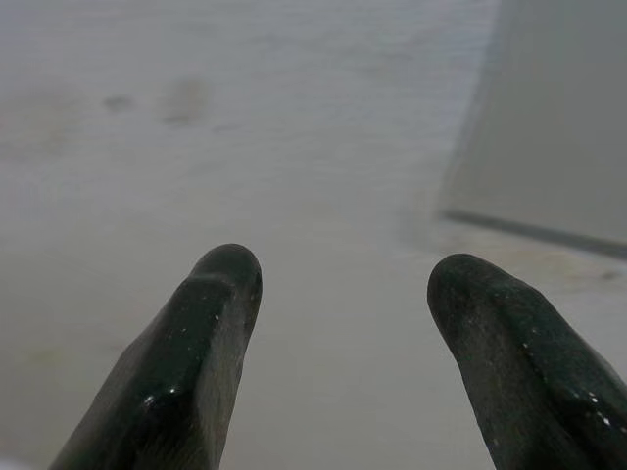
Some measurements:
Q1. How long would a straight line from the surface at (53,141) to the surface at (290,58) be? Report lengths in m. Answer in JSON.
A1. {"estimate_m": 0.195}

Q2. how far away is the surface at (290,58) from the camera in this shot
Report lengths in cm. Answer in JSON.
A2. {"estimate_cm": 24.0}

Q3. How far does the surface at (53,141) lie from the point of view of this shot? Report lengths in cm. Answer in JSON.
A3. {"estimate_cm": 29.8}

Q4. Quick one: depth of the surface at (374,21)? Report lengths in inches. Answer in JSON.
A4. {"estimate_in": 8.8}

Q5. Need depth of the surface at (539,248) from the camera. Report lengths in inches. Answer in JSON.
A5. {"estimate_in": 10.0}

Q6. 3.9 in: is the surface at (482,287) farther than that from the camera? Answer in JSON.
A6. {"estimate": false}

